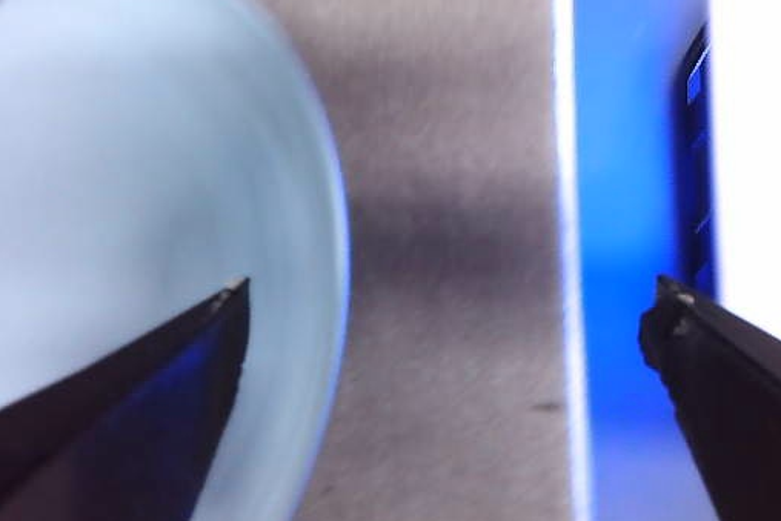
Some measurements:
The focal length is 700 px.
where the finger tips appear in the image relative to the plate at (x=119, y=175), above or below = below
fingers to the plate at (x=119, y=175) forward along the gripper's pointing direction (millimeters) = 90
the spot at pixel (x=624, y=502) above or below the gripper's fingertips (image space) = below
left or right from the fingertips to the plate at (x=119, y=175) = left
